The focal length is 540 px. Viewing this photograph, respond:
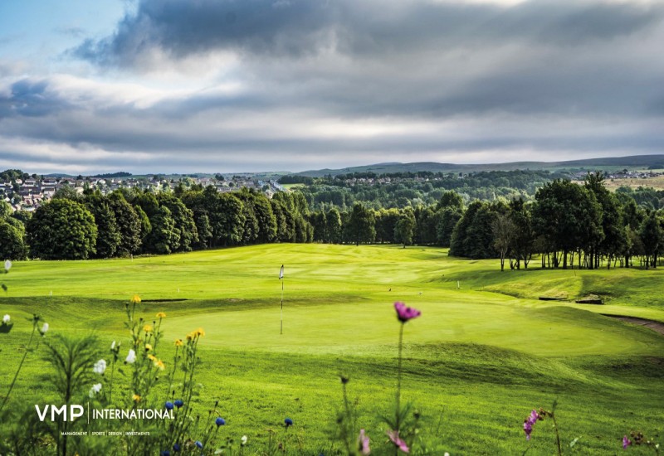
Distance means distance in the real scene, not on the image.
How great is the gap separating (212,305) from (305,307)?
541cm

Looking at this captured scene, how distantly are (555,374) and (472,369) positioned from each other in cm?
275

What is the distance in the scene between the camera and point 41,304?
1142 inches

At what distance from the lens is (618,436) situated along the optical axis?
11.0m

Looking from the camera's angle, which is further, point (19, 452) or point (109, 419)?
point (109, 419)

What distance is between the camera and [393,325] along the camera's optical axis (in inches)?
988

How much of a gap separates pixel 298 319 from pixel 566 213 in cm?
4670

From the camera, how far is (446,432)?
999cm

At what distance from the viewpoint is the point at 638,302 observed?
42562 mm

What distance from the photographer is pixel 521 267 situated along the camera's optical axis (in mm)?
71938

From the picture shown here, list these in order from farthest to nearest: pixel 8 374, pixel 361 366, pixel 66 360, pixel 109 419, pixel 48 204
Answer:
pixel 48 204 > pixel 361 366 > pixel 8 374 > pixel 109 419 > pixel 66 360

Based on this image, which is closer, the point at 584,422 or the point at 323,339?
the point at 584,422

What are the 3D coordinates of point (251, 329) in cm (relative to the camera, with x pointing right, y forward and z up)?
(-352, 2347, -442)

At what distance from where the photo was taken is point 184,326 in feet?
78.0

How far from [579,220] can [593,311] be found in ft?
102

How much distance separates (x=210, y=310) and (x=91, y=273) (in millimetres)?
28820

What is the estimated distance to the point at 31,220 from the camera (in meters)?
78.1

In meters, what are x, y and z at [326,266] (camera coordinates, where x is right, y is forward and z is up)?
(-0.74, 73.69, -5.27)

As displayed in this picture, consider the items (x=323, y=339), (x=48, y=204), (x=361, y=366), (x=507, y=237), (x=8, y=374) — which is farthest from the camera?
(x=48, y=204)

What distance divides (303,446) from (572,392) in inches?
398

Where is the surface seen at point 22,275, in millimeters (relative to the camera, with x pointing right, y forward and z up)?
(-28453, 49688, -4392)

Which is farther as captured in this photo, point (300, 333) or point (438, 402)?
point (300, 333)

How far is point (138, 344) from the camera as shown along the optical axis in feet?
15.7
